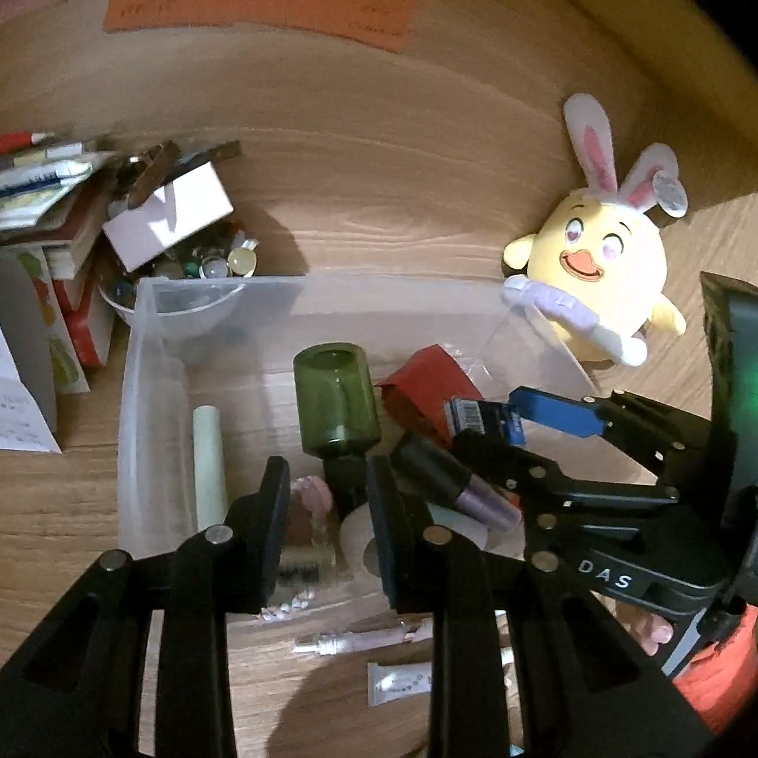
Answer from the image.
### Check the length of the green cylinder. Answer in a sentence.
The longest side of the green cylinder is approximately 5.8 cm.

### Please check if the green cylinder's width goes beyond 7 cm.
No.

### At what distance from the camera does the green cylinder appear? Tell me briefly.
The depth of the green cylinder is 17.6 cm.

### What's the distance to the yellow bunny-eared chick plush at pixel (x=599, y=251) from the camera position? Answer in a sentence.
The camera sees the yellow bunny-eared chick plush at pixel (x=599, y=251) at a depth of 24.4 cm.

